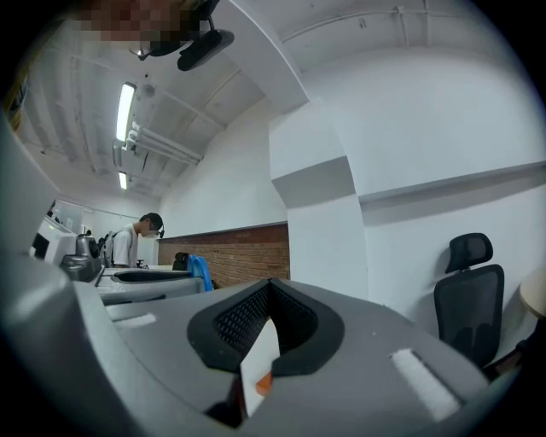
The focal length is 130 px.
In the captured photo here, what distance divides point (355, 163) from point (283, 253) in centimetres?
78.4

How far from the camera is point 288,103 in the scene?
0.704m

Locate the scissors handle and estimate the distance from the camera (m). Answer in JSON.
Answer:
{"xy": [200, 271], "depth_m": 0.126}

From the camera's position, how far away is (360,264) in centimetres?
50.8

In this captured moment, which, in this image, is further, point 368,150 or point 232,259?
point 232,259

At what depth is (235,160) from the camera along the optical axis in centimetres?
141.7

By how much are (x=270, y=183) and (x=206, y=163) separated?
5.272 feet

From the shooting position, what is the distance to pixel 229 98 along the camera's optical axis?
139.1 cm

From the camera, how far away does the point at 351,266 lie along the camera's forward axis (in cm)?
52.8

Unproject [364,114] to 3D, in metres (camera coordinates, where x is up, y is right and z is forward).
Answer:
(0.654, 0.600, 0.607)

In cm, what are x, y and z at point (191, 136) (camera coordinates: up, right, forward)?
(147.6, -154.4, 195.7)

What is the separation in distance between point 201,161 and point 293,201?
222.3cm

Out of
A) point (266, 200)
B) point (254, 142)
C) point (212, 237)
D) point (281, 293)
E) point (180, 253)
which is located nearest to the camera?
point (281, 293)

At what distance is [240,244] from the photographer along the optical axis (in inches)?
50.29

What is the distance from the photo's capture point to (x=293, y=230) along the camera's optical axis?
750mm

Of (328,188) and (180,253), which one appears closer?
(328,188)

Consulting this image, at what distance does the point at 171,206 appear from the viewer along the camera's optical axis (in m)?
2.884

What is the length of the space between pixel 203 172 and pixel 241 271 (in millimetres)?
1697
